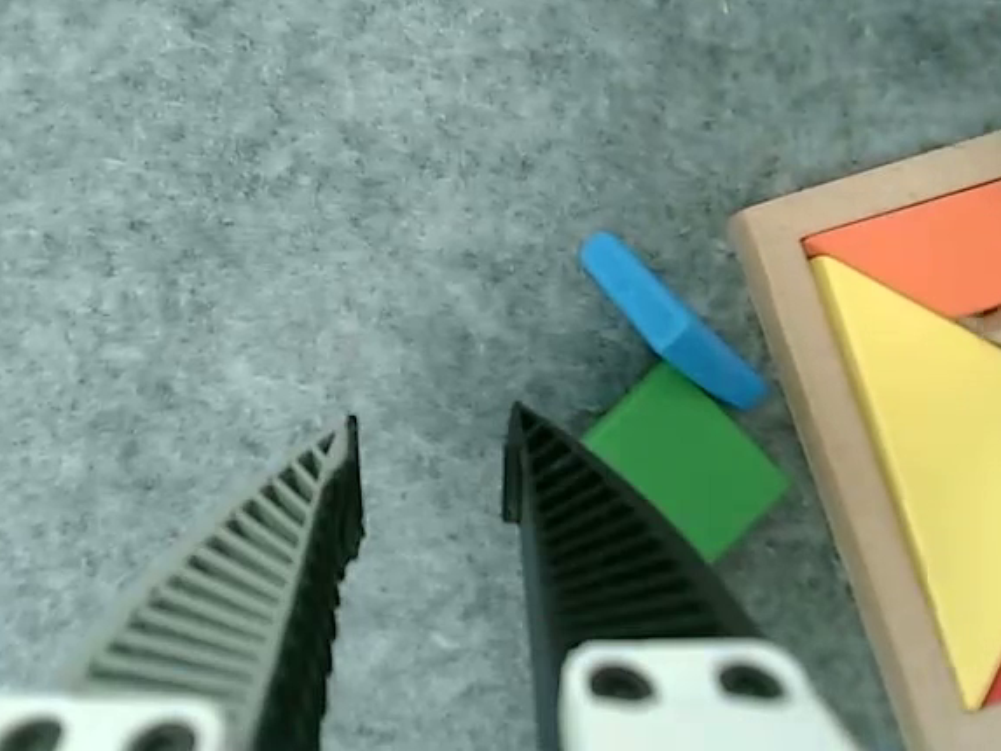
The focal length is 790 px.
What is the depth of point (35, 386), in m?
0.168
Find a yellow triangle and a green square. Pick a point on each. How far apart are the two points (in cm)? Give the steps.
Yellow triangle: at (931, 383), depth ≈ 16.3 cm
Green square: at (668, 437), depth ≈ 15.9 cm
Offset in the image plane ≈ 5.6 cm
Depth offset = 16.3 - 15.9 = 0.4 cm
Total distance = √(offset in the image plane² + depth offset²) = √(5.6² + 0.4²) = 5.6 cm
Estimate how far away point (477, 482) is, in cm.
16.9
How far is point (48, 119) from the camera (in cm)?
17.3
